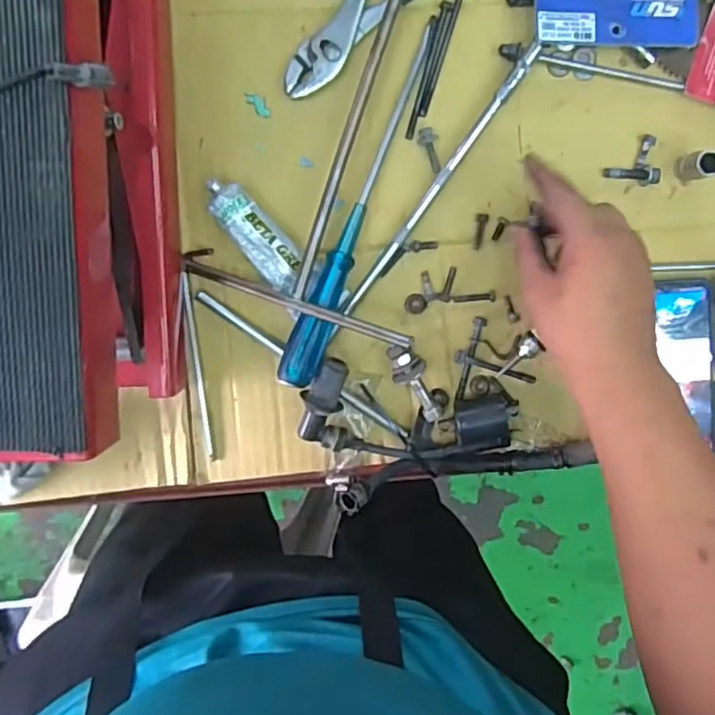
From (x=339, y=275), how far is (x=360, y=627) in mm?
242

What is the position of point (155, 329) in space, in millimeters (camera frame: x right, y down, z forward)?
(-140, -23, 473)

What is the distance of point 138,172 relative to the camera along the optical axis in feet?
1.46

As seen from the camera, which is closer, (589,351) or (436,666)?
(589,351)

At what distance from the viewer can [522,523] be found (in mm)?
1271

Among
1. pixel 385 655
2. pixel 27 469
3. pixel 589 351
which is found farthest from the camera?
pixel 27 469

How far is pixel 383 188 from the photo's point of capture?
0.47 m

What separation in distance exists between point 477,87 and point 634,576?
0.36 metres

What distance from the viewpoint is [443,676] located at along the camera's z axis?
40.5 cm

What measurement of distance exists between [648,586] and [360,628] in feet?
0.62

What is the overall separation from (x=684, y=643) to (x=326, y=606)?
9.23 inches

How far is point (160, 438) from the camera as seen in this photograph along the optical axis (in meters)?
0.53

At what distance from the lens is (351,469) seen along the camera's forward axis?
1.689 ft

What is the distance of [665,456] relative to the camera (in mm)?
330

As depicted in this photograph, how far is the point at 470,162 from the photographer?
0.47 m

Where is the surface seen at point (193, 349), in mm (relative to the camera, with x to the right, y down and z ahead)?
(-123, -9, 509)

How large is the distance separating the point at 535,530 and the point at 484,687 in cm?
91.7

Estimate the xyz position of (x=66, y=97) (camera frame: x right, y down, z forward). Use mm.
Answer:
(-138, -128, 318)

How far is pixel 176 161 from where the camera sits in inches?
18.78

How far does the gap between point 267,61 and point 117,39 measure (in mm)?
99

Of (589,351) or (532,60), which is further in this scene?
(532,60)

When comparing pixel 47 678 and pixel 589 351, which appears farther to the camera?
pixel 47 678

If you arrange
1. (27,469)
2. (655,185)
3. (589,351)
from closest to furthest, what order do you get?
1. (589,351)
2. (655,185)
3. (27,469)
